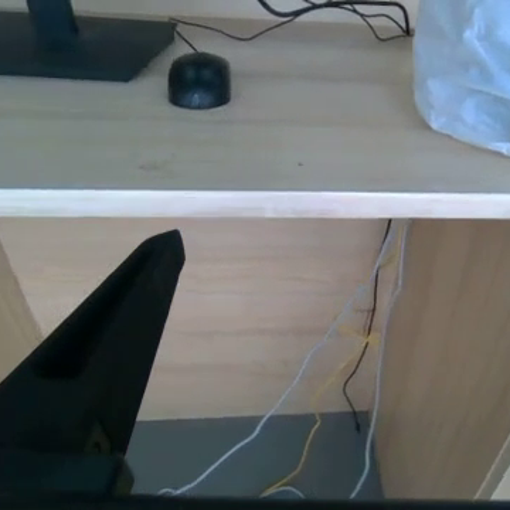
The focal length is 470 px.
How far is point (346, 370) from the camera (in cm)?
108.0
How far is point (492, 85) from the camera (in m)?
0.313
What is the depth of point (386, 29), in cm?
59.6
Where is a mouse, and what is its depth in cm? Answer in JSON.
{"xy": [199, 71], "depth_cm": 37.3}
